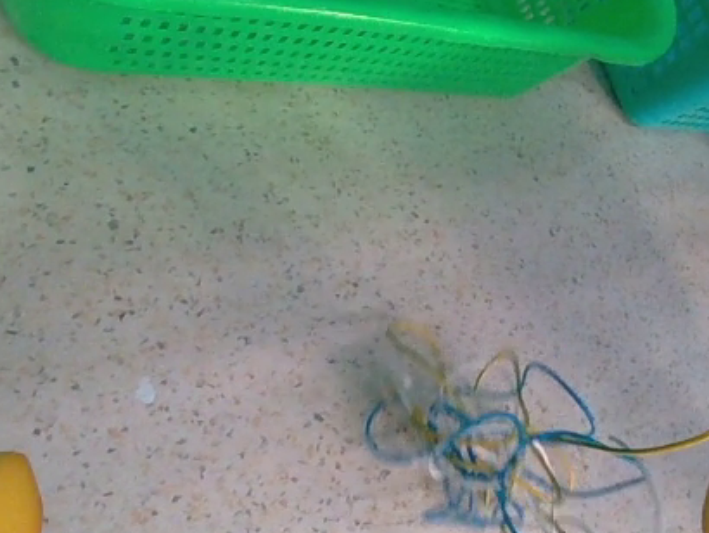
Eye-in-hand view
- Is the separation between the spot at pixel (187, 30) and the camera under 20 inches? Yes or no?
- yes
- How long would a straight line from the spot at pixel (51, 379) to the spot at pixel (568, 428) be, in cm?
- About 25 centimetres.
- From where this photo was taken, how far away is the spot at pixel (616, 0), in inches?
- It's 15 inches away.
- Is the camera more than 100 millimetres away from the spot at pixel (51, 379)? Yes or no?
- yes
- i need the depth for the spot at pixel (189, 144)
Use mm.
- Estimated at 309 millimetres.
